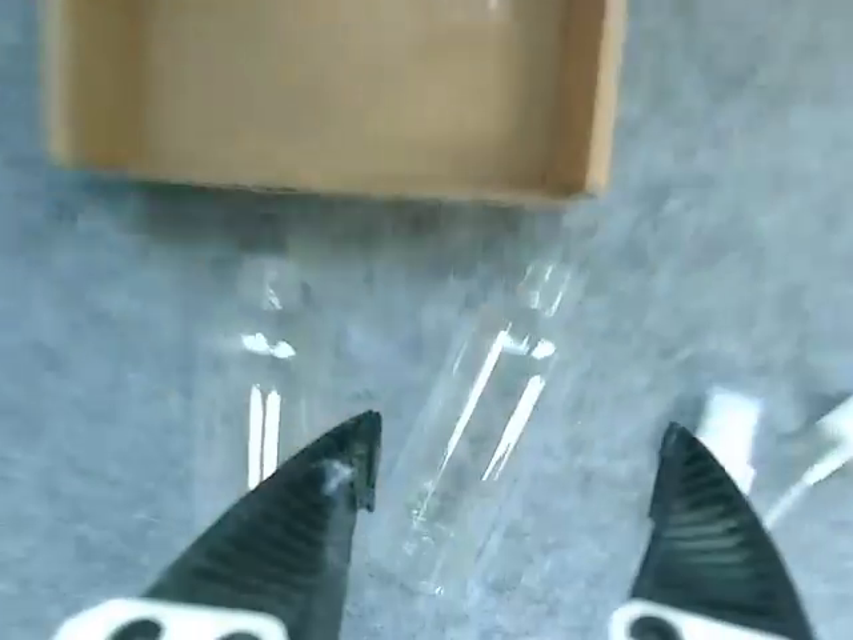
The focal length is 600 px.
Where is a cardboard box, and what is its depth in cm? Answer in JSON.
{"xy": [445, 99], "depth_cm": 20.9}
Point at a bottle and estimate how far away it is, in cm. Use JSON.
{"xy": [455, 476], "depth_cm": 22.7}
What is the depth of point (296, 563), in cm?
8.6
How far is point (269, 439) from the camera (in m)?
0.23
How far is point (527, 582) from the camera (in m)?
0.23
